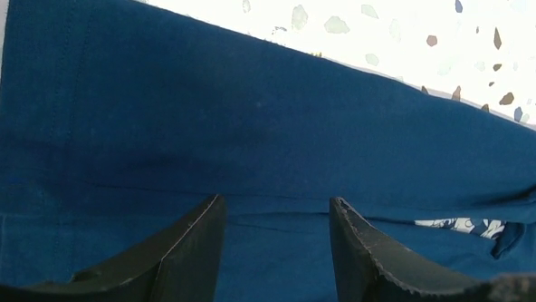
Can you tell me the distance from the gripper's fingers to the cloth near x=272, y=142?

roughly 5.5 centimetres

